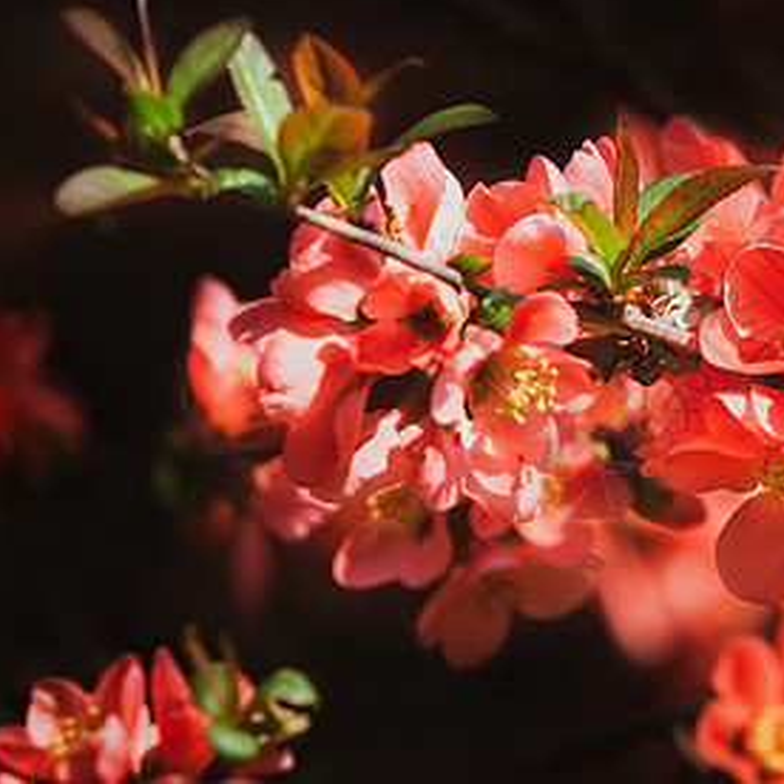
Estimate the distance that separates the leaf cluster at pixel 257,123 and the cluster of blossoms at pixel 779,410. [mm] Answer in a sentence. Measured point to point, the leaf cluster at pixel 257,123 and the cluster of blossoms at pixel 779,410 are 91 mm apart.
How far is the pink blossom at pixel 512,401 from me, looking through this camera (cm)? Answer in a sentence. The pink blossom at pixel 512,401 appears at a camera distance of 32.3 cm.
